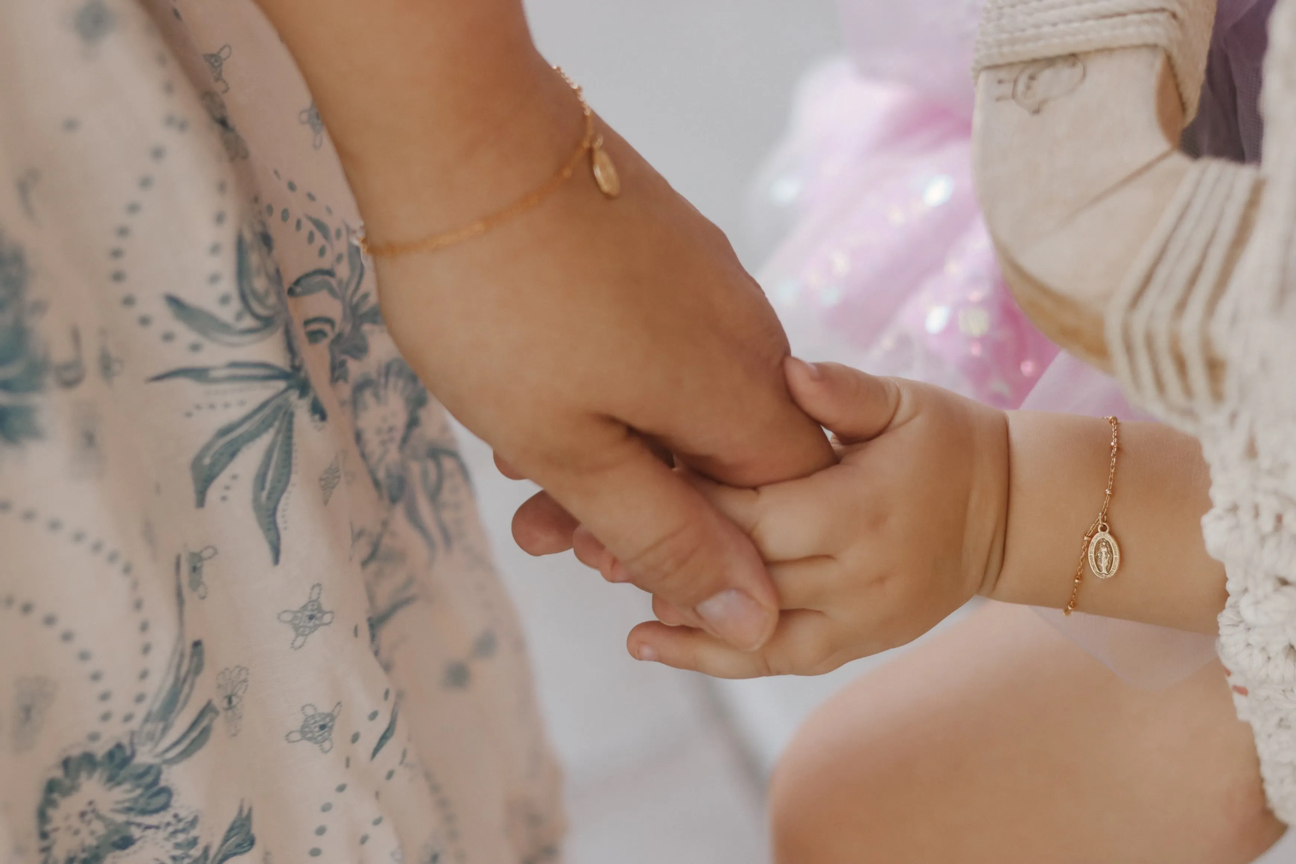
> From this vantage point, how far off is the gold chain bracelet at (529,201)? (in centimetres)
35.6 cm.
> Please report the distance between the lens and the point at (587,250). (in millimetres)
362 mm.
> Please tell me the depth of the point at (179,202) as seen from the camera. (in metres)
0.334 m.
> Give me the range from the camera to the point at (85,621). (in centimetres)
32.5 cm.
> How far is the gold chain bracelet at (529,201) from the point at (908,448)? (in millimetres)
117 mm.
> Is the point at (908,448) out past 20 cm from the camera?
Yes.
